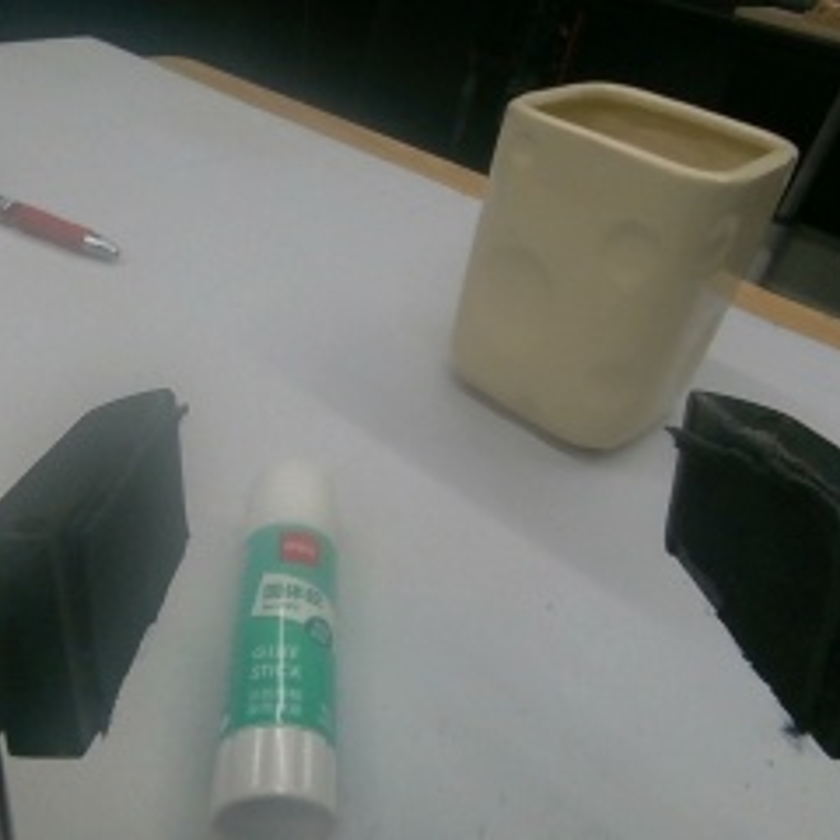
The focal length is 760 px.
(1) Which side of the image centre is crowded by the glue stick at pixel (x=278, y=750), left or right? Format: JSON
Solution: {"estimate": "left"}
(2) A vertical line starts at the photo's centre and slides sideways. To cross the pen holder at pixel (x=638, y=183) before reaching a side edge, which way should it slide, left or right? Format: JSON
Solution: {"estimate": "right"}
(3) Were the photo reflected across its vertical midline, where would the pen holder at pixel (x=638, y=183) end up, right or left? Format: JSON
Solution: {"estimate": "left"}
